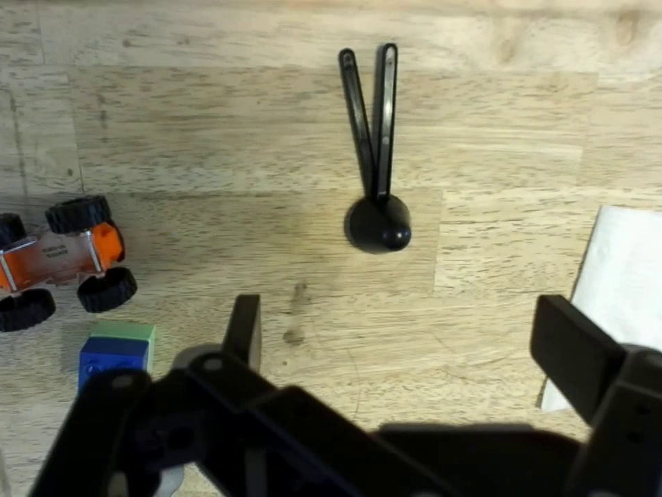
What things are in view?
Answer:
A toy vehicle, a blue and green block, a black object with two long thin arms, a white cloth or paper towel, and the gripper are on or above a wooden surface.
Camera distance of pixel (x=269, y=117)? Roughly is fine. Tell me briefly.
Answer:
The camera is 27 cm from pixel (x=269, y=117).
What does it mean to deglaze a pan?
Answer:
Loosening browned bits with liquid.
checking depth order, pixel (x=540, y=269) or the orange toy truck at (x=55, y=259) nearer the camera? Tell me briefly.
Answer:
The orange toy truck at (x=55, y=259) is in front.
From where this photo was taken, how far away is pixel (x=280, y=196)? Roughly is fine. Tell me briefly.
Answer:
About 28 cm from the camera.
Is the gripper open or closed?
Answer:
It's open.
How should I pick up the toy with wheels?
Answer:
Grip it gently around the middle of its body, keeping clear of the wheels so it doesn't roll away.
